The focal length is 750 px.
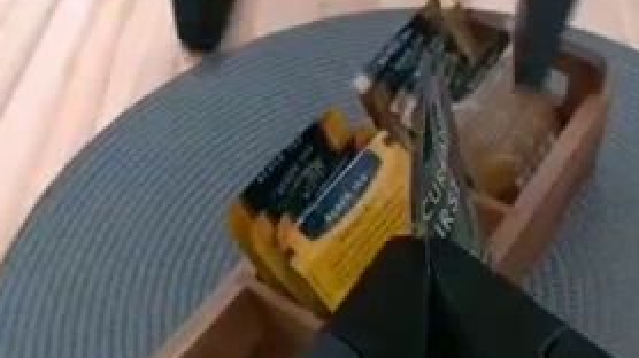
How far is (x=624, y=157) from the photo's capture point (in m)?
0.35

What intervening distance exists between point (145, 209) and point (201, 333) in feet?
0.38

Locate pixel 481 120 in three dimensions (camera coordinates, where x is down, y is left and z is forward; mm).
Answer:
(-23, -64, 289)

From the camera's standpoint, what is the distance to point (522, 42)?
4.26 inches

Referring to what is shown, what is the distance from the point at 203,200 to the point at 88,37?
0.16 metres

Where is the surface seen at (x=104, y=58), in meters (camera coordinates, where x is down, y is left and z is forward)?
(-0.071, 0.125, 0.439)

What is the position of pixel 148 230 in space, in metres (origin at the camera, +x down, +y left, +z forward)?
(0.024, 0.079, 0.350)

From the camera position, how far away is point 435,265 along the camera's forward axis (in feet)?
0.31

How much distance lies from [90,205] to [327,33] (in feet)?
0.54

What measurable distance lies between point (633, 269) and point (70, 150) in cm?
28.0

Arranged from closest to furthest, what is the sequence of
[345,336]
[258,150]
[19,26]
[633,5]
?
[345,336] < [258,150] < [633,5] < [19,26]

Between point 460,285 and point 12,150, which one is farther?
point 12,150

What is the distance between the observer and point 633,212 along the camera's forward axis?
0.33 meters

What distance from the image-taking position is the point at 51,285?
0.34m

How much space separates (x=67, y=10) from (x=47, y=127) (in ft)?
0.34

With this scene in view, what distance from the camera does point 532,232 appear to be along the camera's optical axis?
0.953 ft

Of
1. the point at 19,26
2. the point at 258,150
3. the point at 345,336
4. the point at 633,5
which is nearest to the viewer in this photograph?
the point at 345,336

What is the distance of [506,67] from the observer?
11.63 inches

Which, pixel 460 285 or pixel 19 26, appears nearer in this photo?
pixel 460 285

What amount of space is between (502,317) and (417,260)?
0.065 ft

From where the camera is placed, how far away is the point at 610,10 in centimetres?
42.1

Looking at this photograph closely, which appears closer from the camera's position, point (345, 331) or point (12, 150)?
point (345, 331)

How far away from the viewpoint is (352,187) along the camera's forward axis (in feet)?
0.88
